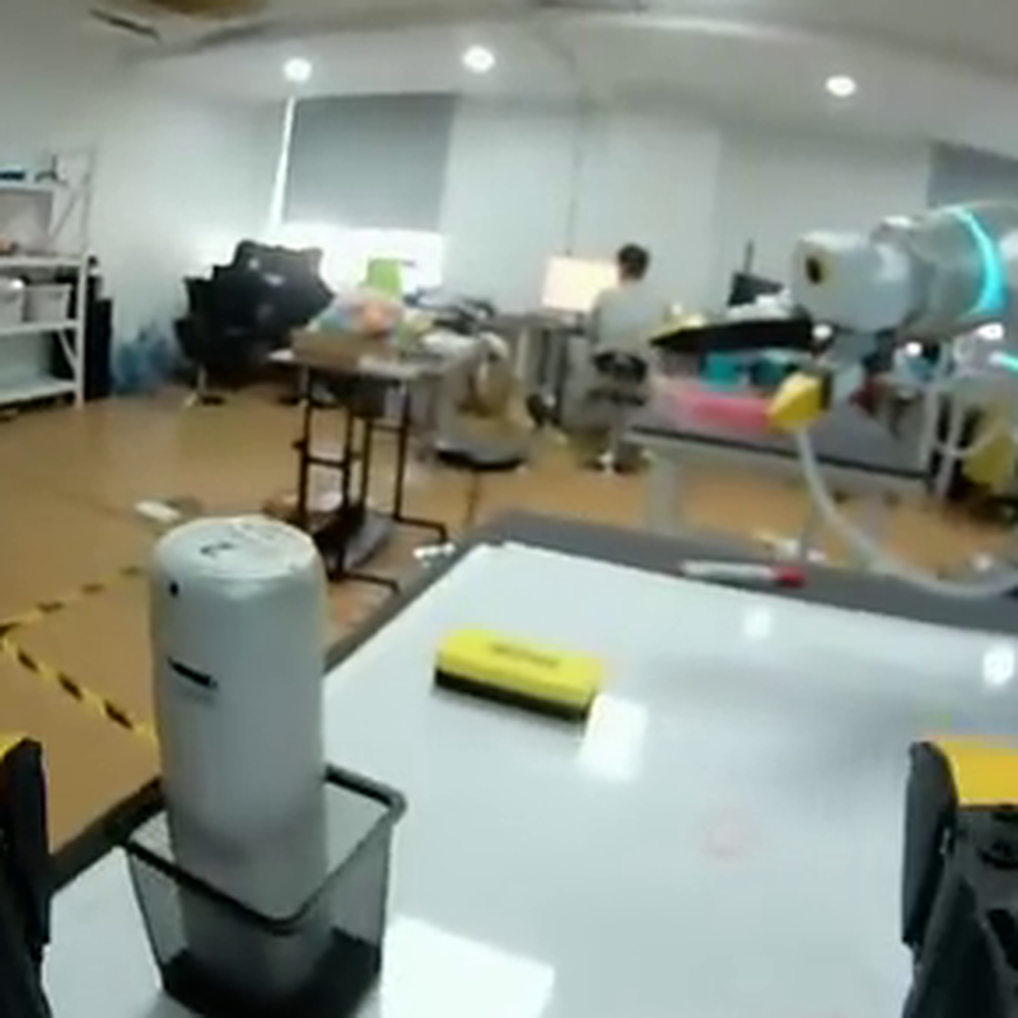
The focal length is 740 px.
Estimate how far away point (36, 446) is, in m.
3.40
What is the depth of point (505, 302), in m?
5.21
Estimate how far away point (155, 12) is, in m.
3.73
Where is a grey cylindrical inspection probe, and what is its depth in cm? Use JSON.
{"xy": [239, 704], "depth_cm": 17.8}
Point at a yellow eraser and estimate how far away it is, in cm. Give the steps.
Location: (515, 673)
Endpoints: (440, 650), (599, 694)
Size in pixels = sqrt((599 - 440)^2 + (694 - 650)^2) = 165 px
Actual size ≈ 10.9 cm
Distance from the camera = focal length * actual size / size in pixels = 740 * 10.9 / 165 = 48.9 cm
